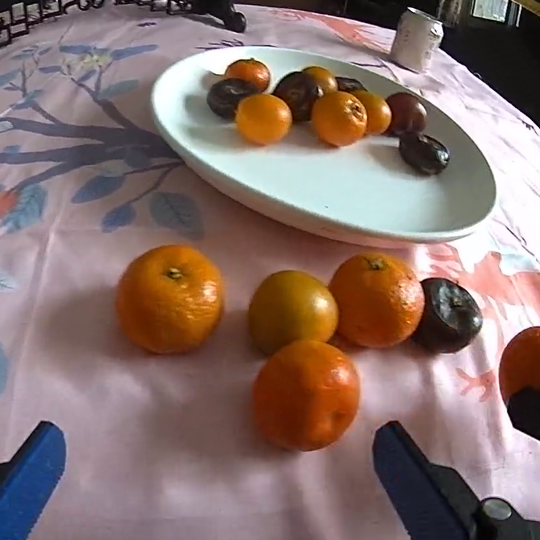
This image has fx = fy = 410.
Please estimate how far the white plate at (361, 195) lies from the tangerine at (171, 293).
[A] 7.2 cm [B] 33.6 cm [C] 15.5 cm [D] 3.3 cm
[C]
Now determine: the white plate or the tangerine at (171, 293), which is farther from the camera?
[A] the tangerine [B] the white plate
[B]
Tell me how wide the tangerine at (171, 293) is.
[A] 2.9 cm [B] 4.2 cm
[B]
